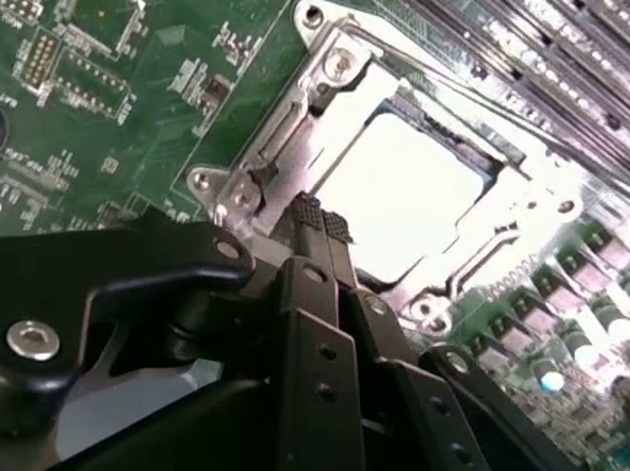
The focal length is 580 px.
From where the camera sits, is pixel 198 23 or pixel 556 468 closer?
pixel 556 468

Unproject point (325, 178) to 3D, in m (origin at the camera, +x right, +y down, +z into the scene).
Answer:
(0.003, -0.016, 0.165)

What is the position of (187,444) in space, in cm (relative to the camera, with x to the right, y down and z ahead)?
(-1.6, 2.6, 7.0)

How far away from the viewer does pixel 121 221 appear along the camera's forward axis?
17.8 centimetres

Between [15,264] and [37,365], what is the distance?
0.066ft

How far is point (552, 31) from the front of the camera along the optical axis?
15.3cm

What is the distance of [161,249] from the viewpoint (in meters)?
0.101

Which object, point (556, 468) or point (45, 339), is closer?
point (45, 339)

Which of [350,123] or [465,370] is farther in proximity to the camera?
[350,123]

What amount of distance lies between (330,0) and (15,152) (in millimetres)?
100

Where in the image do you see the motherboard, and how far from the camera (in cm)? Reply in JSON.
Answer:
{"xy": [22, 60], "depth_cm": 15.3}

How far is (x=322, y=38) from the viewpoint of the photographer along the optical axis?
0.152 m

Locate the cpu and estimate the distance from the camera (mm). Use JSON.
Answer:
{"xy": [401, 196], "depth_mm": 168}

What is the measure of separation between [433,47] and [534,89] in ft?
0.099

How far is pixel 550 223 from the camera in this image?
0.599 ft

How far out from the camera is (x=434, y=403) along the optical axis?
0.306 feet

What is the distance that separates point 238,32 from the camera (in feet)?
0.500

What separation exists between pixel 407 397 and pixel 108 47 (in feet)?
0.395

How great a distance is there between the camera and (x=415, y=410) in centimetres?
8.8
